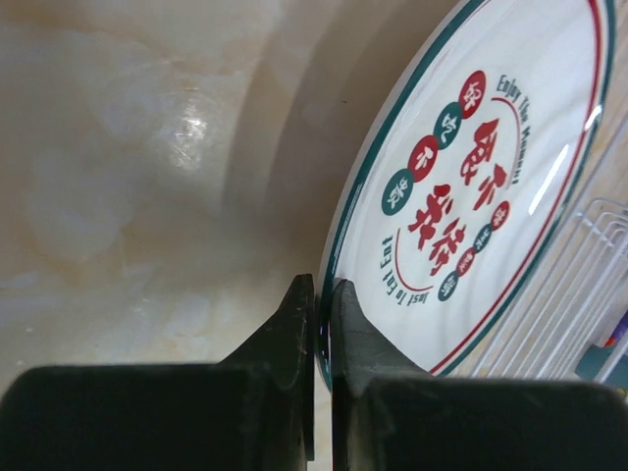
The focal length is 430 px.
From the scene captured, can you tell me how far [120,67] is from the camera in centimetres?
9.7

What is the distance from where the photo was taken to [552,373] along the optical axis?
54.3 centimetres

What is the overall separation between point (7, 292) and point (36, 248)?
0.013 m

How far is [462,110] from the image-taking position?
16.4cm

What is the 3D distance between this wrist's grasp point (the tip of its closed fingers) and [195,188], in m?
0.056

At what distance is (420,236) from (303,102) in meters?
0.085

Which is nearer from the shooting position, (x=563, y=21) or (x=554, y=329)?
(x=563, y=21)

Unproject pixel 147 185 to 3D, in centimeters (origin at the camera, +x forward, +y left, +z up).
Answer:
(11.3, 4.4, 1.3)

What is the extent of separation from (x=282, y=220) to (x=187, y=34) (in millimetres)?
65

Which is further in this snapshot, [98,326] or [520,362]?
[520,362]

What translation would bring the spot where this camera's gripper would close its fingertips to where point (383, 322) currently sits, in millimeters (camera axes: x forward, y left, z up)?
(47, -29, -21)

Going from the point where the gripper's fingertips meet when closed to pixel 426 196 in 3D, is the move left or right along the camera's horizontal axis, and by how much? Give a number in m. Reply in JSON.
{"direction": "right", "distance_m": 0.044}

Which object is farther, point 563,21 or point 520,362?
point 520,362

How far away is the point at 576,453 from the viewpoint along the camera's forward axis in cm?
2.9

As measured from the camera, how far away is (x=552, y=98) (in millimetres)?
201

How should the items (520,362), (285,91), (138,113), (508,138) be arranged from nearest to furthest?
(138,113)
(285,91)
(508,138)
(520,362)

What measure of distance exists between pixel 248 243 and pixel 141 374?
4.34 inches

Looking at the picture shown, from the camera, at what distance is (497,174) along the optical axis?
0.666ft

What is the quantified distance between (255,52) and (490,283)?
19.6cm

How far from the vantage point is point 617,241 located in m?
0.420

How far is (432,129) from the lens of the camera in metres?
0.158

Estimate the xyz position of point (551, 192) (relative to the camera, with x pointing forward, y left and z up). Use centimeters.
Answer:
(24.4, -13.9, 2.5)

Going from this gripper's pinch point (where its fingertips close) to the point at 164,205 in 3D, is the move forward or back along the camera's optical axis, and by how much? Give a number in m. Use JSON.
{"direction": "back", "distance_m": 0.030}

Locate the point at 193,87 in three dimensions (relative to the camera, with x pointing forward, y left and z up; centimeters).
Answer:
(10.9, 3.1, 3.8)

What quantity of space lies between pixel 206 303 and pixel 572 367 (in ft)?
2.137

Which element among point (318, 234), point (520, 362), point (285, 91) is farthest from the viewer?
point (520, 362)

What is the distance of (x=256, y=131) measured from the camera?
4.98 inches
